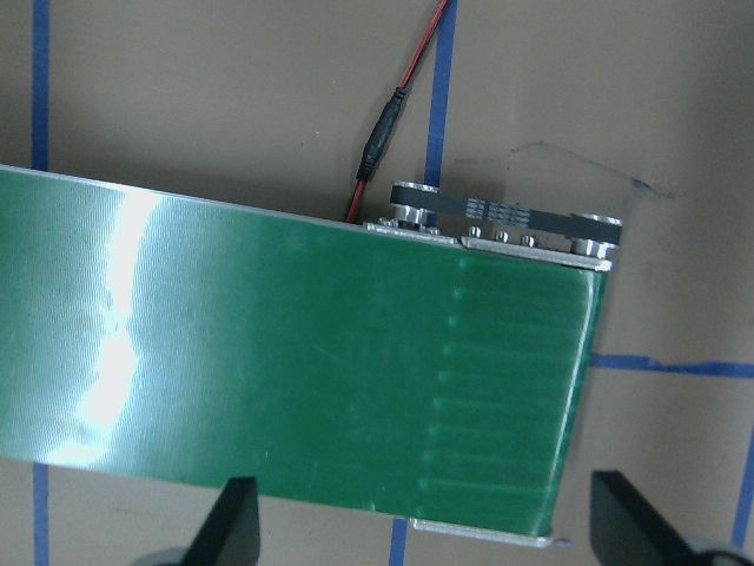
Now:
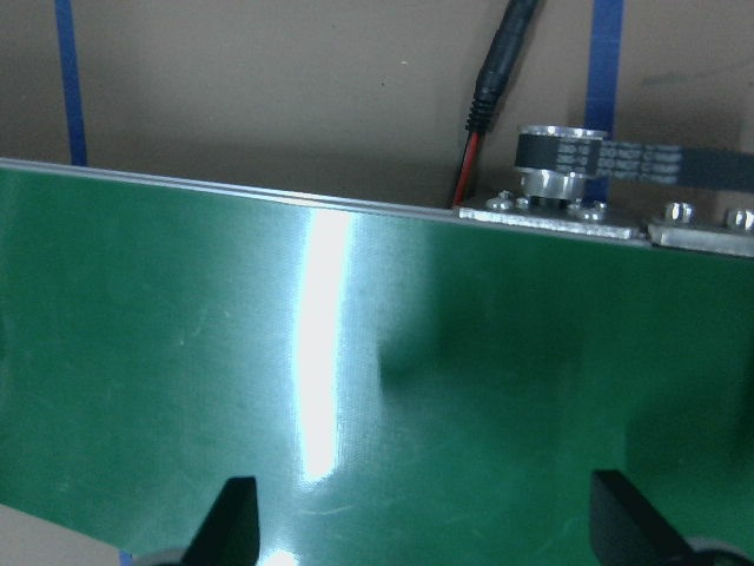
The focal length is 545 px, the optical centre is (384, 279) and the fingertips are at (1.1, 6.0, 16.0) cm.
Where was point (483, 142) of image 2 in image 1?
[366, 186]
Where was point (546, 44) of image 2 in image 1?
[403, 133]
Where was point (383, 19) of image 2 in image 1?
[305, 104]
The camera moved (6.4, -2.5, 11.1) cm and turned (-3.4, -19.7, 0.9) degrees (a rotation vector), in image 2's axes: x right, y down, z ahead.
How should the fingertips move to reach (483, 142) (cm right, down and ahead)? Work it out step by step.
Same point in image 1: (366, 186)
Lens distortion: small
Corrected for the turn = (366, 186) rotated by (3.4, 19.7, -0.9) degrees = (558, 145)
Disparity in x = 558 - 483 = 75 px
Pixels from centre = 558 - 384 = 174 px
Depth = (focal length * move right - pixels from centre * move ahead) / disparity = (545 * 6.4 - 174 * 11.1) / 75 = (3488 - 1931.4) / 75 = 1556.6 / 75 = 20.8 cm
Right of the camera = (x - centre x) * depth / focal length = (483 - 384) * 20.8 / 545 = 3.8 cm
Down from the camera = (y - centre y) * depth / focal length = (142 - 279) * 20.8 / 545 = -5.2 cm
From the fingertips = (right, down, depth) - fingertips = (3.8, -5.2, 20.8) - (1.1, 6.0, 16.0) = (2.7, -11.2, 4.8) cm
If I closed now, would that point be between the fingertips? no
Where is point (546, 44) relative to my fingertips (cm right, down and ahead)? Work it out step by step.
Same point in image 1: (403, 133)
Lens distortion: small
Corrected for the turn = (403, 133) rotated by (3.4, 19.7, -0.9) degrees = (600, 83)
Disparity in x = 600 - 546 = 54 px
Pixels from centre = 600 - 384 = 216 px
Depth = (focal length * move right - pixels from centre * move ahead) / disparity = (545 * 6.4 - 216 * 11.1) / 54 = (3488 - 2397.6) / 54 = 1090.4 / 54 = 20.2 cm
Right of the camera = (x - centre x) * depth / focal length = (546 - 384) * 20.2 / 545 = 6.0 cm
Down from the camera = (y - centre y) * depth / focal length = (44 - 279) * 20.2 / 545 = -8.7 cm
From the fingertips = (right, down, depth) - fingertips = (6.0, -8.7, 20.2) - (1.1, 6.0, 16.0) = (4.9, -14.7, 4.2) cm
If I closed now, would that point be between the fingertips? no
